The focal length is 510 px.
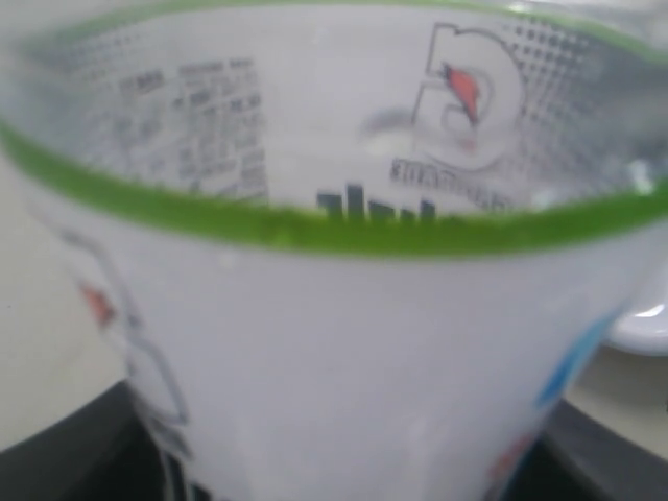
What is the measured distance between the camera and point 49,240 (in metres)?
0.23

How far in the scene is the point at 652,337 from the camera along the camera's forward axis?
16.7cm

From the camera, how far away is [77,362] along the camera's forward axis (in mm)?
193

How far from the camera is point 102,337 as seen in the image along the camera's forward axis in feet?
0.65

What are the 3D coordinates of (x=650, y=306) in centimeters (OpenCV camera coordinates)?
(11.0, 2.7, 17.9)

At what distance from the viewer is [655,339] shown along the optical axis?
166 millimetres

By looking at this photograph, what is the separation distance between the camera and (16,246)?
23.0cm

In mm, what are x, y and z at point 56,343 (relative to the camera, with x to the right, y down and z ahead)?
(-105, 45, 198)

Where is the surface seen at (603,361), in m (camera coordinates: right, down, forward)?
(0.090, 0.044, 0.172)

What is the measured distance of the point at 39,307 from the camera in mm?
210

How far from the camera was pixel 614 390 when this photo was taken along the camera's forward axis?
166 millimetres

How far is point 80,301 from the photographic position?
0.686ft
